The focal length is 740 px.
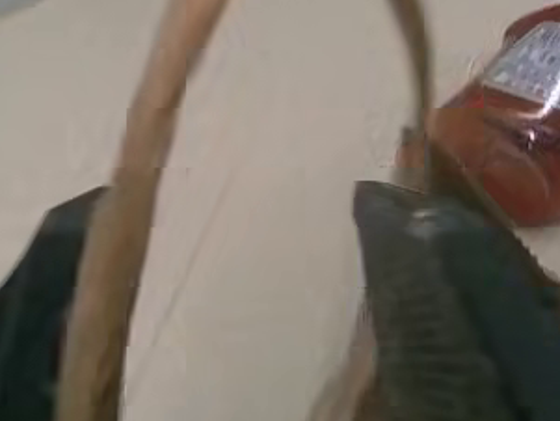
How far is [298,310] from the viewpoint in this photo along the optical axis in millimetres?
338

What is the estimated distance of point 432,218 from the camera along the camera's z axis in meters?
0.083

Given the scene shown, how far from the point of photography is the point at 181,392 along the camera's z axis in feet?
1.030

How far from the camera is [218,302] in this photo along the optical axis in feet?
1.144

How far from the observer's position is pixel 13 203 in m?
0.429

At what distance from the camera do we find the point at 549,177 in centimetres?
32.9

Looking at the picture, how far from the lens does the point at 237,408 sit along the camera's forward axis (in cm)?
30.4

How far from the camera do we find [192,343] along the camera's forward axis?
1.089ft
